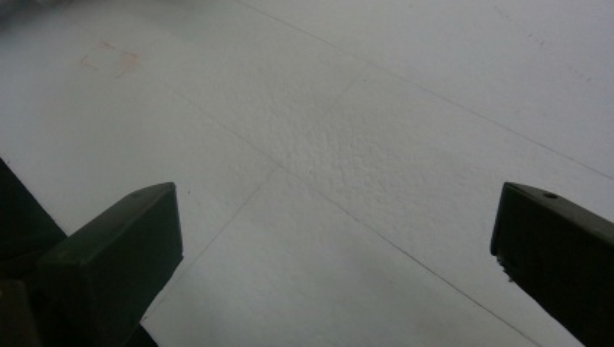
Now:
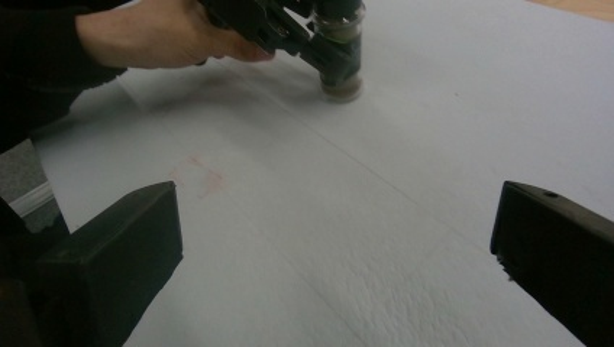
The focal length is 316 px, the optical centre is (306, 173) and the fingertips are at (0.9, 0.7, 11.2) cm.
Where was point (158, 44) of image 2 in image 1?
out of view
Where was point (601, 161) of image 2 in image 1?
out of view
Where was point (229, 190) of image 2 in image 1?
[147, 66]
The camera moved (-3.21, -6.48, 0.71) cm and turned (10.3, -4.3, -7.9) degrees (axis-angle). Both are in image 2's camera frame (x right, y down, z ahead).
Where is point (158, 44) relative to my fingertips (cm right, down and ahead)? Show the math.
In image 1: out of view, so can't triangulate
Depth ≈ 24.4 cm
Right of the camera ≈ -11.5 cm
Down from the camera ≈ -10.1 cm
From the fingertips = (right, down, depth) - fingertips = (-11.5, -10.1, 24.4) - (0.9, 0.7, 11.2) = (-12.4, -10.8, 13.2) cm
Between the fingers? no
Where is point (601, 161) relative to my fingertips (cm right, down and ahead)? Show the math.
In image 1: out of view, so can't triangulate
Depth ≈ 22.6 cm
Right of the camera ≈ 21.3 cm
Down from the camera ≈ -0.9 cm
From the fingertips = (right, down, depth) - fingertips = (21.3, -0.9, 22.6) - (0.9, 0.7, 11.2) = (20.4, -1.6, 11.4) cm
Between the fingers? no
